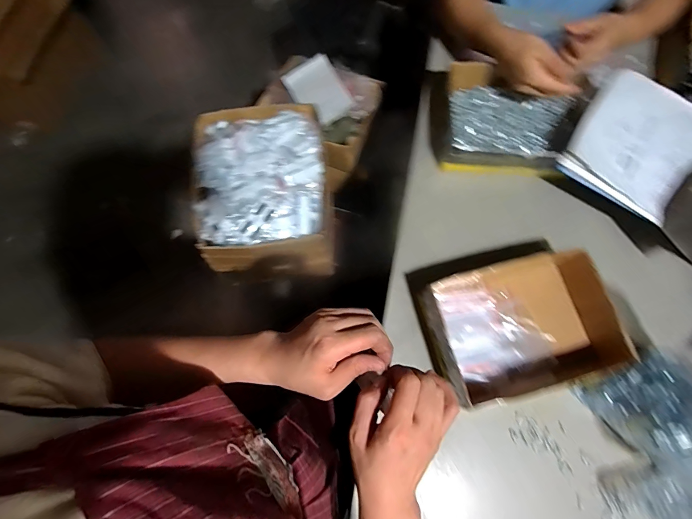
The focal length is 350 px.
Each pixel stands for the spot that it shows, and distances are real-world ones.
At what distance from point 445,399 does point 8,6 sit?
5.651 feet

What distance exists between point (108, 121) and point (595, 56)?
1.78 metres

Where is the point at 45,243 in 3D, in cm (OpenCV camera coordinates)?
(-119.4, -6.5, 140.2)

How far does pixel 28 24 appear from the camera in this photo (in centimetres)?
115.9

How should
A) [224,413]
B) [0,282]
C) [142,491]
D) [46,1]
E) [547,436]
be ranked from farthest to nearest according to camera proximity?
[0,282] → [46,1] → [547,436] → [224,413] → [142,491]

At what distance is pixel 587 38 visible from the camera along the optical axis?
0.59 m

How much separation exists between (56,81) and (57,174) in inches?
16.38

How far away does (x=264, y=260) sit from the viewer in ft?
2.30

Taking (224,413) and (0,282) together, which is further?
(0,282)

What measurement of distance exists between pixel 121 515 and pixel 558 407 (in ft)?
1.79

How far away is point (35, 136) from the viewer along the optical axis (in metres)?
1.47

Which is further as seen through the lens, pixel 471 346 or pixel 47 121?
pixel 47 121

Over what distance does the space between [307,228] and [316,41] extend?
2.297 ft

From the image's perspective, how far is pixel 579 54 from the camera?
1.958 ft

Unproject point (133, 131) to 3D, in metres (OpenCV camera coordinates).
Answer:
(-0.947, -0.571, 1.578)

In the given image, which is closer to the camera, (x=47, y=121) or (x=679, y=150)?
(x=679, y=150)

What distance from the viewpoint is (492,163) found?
60.7 cm

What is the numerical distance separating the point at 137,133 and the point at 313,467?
66.14 inches

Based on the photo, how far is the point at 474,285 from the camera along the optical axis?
0.56 metres

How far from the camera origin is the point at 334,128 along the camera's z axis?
2.919 feet

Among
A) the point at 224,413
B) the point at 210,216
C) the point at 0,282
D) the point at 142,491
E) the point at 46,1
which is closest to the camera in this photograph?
the point at 142,491

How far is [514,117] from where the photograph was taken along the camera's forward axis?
64.5 centimetres

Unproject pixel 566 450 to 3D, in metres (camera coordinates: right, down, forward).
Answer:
(0.316, 0.273, 0.506)
